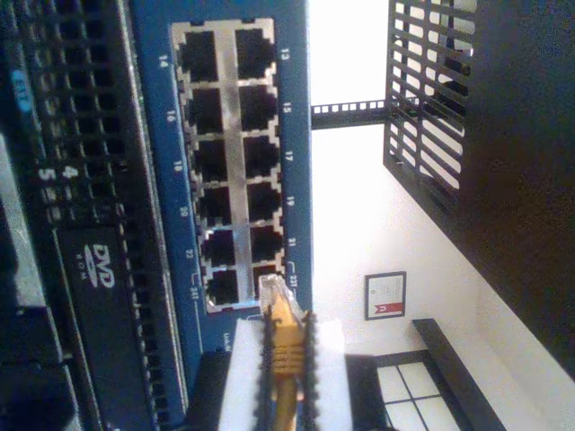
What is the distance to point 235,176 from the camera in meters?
0.15

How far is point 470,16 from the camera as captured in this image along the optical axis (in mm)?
375

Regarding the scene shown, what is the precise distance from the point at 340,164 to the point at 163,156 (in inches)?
129.18

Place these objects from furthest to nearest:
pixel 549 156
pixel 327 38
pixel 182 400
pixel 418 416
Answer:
1. pixel 418 416
2. pixel 327 38
3. pixel 549 156
4. pixel 182 400

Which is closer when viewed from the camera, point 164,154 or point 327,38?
point 164,154

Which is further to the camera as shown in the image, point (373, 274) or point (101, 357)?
point (373, 274)

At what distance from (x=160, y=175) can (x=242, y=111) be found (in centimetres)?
2.9

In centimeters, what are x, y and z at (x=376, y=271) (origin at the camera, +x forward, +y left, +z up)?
(420.8, -63.5, -44.6)

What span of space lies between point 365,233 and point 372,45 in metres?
1.65

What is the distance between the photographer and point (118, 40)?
126 millimetres

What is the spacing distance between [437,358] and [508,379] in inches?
20.06

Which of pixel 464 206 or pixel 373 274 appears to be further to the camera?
pixel 373 274

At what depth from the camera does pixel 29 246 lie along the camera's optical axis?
140mm

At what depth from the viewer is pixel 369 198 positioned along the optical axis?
3.64 meters

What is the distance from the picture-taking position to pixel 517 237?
33.6 cm

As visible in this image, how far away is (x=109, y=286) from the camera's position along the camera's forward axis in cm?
15.1

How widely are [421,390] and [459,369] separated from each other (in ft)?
1.02

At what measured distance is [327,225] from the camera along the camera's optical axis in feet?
12.15

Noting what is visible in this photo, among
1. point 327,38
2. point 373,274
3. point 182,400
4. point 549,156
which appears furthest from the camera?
point 373,274

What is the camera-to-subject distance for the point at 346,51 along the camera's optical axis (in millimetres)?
2435

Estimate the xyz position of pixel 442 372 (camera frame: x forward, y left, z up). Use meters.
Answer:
(3.977, -1.069, -1.146)

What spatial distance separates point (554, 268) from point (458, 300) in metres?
4.40

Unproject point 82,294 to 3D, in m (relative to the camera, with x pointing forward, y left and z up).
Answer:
(0.150, 0.058, -0.022)
